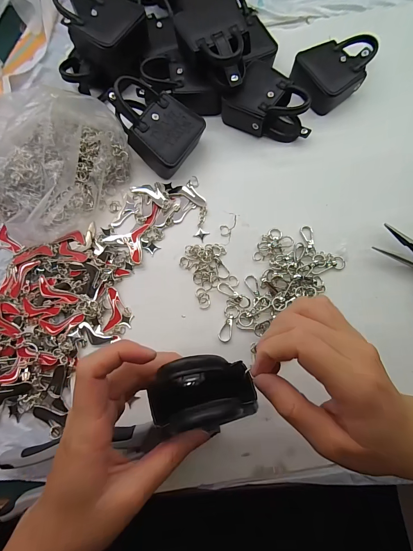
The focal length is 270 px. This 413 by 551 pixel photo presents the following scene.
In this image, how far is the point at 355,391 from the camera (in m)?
0.151

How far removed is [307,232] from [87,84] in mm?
333

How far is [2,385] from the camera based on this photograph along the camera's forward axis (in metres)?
0.267

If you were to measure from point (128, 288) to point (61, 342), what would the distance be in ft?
0.286

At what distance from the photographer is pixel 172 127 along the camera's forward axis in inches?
12.10

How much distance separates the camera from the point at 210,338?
286 millimetres

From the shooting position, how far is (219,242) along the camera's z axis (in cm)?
31.6

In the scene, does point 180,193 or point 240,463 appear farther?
point 180,193

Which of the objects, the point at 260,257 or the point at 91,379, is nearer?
the point at 91,379

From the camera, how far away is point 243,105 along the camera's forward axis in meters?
0.324

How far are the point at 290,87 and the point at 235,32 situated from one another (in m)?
0.084

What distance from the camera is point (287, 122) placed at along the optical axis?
35.9 cm

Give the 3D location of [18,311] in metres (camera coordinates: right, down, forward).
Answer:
(-0.201, 0.039, 0.294)

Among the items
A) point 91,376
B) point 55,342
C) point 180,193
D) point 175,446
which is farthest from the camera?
point 180,193

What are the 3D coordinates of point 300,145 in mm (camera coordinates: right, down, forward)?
(120, -164, 348)

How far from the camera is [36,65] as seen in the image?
0.383m

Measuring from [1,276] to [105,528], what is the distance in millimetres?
270

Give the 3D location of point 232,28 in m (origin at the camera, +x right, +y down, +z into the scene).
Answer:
(0.028, -0.272, 0.303)

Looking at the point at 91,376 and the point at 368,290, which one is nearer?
the point at 91,376

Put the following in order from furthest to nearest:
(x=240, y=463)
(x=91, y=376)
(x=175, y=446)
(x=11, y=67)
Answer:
(x=11, y=67)
(x=240, y=463)
(x=175, y=446)
(x=91, y=376)

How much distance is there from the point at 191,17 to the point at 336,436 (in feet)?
1.410

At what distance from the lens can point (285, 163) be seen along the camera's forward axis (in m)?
0.347

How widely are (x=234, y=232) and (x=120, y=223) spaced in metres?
0.135
